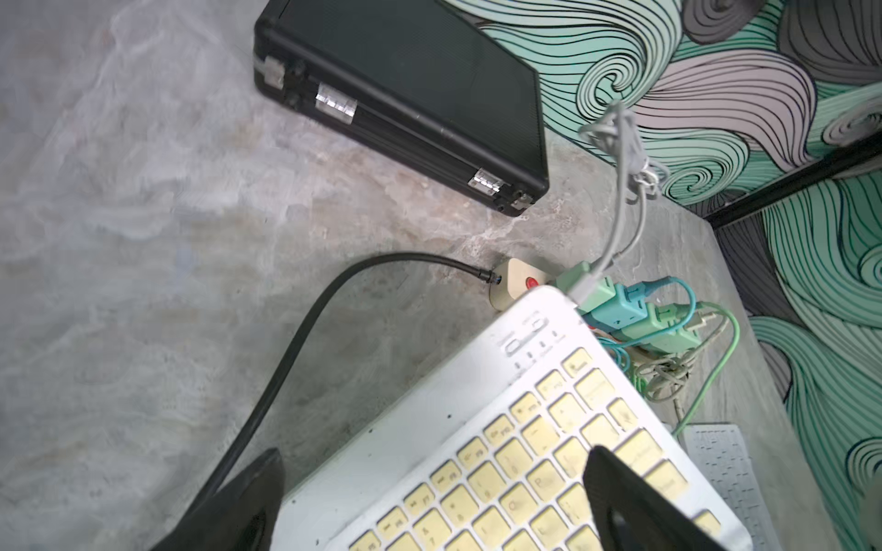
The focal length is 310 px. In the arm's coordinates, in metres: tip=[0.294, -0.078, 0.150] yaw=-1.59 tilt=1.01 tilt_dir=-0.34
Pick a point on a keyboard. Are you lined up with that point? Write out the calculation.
Keyboard: pixel (500, 428)
Going straight down, the gripper lands at: (379, 453)
Offset right in the picture ≈ 0.052 m
Offset up in the picture ≈ 0.010 m
Picture right, in the arm's axes = (cos(yaw), sin(yaw)) = (cos(-1.59), sin(-1.59)) = (-0.019, -1.000)
Picture up, in the arm's axes = (-sin(yaw), cos(yaw)) = (1.000, -0.019)
Move = offset right × picture right + offset up × picture up = 0.052 × (-0.019, -1.000) + 0.010 × (1.000, -0.019) = (0.009, -0.052) m
New position = tip + move = (0.294, -0.078) + (0.009, -0.052) = (0.303, -0.130) m
Distance to move = √(0.009² + (-0.052)²) = 0.053 m
Lined up (within 0.02 m)? 0.053 ≥ 0.02, so no
